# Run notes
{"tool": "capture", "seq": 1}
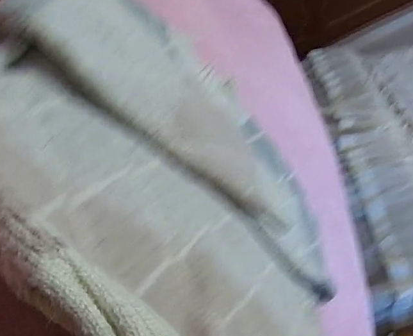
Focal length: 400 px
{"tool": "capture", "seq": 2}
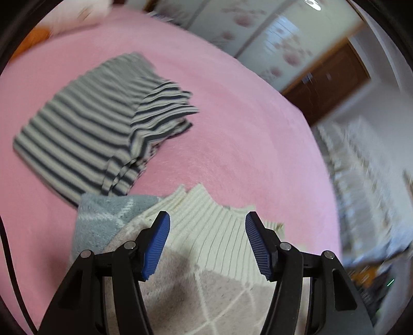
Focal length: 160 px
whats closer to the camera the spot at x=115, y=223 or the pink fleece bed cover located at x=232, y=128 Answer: spot at x=115, y=223
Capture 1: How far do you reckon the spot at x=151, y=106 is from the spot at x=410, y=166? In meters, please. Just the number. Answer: 1.40
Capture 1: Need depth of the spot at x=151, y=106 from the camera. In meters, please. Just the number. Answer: 0.31
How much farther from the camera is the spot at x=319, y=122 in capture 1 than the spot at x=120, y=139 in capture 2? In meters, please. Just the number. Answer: 0.93
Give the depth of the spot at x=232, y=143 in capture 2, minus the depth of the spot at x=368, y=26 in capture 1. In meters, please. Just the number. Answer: -2.64
